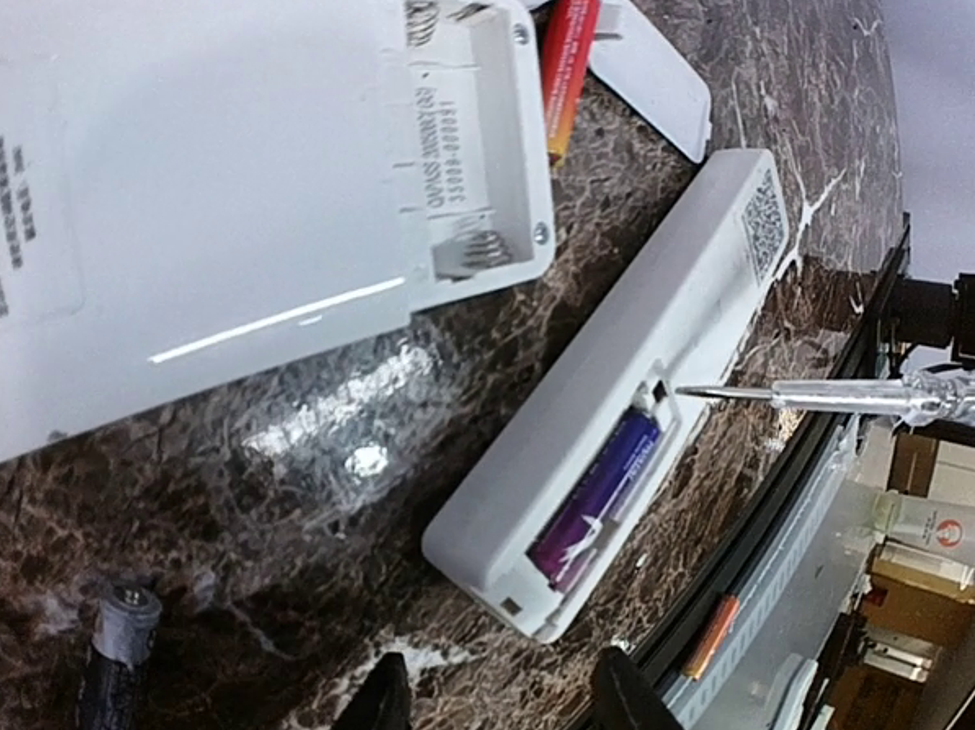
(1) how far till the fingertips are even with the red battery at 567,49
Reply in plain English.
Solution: 5.5 centimeters forward.
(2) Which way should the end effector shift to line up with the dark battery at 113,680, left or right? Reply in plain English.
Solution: Confirmed: left.
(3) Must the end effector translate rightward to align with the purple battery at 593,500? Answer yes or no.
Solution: yes
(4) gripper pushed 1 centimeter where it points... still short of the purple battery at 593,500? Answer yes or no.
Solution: yes
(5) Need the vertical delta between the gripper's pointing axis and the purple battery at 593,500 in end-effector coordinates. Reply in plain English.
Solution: You need 1.8 centimeters up.
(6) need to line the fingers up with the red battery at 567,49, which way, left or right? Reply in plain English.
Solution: Right.
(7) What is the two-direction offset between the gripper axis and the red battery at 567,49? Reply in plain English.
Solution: Go 1.3 centimeters right and 10.7 centimeters up.
